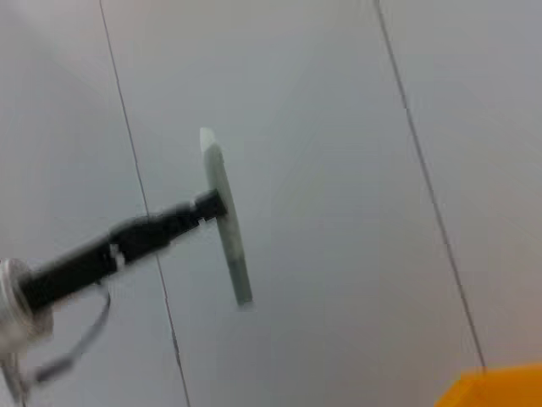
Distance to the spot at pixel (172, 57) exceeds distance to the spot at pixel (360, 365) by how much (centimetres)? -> 12.5 cm.
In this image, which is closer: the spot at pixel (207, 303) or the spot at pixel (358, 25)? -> The spot at pixel (358, 25).
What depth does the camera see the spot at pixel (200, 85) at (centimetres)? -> 67.6 cm.
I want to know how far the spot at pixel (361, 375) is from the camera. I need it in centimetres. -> 57.6 cm.
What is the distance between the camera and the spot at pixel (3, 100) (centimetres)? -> 92.6 cm.
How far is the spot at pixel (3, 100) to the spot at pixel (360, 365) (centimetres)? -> 77.1 cm.
